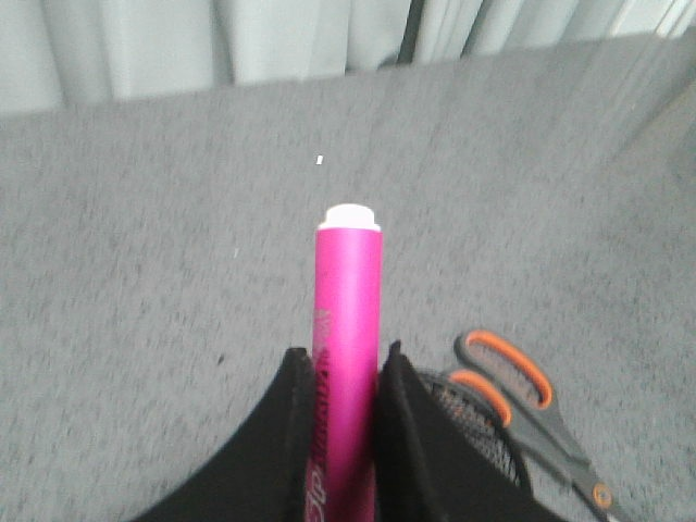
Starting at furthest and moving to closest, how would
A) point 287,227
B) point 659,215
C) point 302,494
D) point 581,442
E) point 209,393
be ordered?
point 659,215
point 287,227
point 581,442
point 209,393
point 302,494

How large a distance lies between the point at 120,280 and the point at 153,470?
0.128 m

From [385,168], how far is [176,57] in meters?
0.212

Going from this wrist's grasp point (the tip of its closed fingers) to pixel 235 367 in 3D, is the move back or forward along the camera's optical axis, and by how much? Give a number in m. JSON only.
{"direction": "forward", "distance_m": 0.209}

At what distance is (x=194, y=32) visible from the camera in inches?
18.76

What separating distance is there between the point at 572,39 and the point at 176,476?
79.8 cm

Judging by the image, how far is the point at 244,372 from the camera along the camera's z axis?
32.5 cm

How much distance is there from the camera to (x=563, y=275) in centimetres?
44.6

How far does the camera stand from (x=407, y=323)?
1.234 feet

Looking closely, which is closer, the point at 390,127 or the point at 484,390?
the point at 484,390

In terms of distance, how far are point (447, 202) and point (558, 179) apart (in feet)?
0.461

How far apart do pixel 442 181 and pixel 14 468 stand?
383 mm

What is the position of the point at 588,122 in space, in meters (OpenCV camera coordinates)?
(0.285, -0.139, 0.642)

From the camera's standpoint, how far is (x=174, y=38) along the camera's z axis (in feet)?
1.536

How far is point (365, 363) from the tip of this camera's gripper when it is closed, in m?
0.014

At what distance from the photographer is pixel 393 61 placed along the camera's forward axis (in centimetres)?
67.4

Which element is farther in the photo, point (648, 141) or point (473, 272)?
point (648, 141)

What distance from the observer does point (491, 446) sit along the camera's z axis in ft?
1.002

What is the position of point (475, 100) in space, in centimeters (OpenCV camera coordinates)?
(14.7, -16.0, 62.0)

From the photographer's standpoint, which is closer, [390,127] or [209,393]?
[209,393]

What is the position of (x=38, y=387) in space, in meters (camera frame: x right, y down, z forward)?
(-0.167, 0.080, 0.292)

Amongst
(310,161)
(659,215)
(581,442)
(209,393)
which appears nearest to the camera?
(209,393)

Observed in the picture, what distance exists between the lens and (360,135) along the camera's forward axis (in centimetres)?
52.3

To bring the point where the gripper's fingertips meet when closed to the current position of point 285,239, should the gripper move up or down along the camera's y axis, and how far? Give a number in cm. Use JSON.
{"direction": "up", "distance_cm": 3.3}

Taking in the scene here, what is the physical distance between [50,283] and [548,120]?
1.752 ft

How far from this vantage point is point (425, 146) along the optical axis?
535 millimetres

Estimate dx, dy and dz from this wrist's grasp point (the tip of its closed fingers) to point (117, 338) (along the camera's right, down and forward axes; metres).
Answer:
(-0.137, 0.026, 0.205)
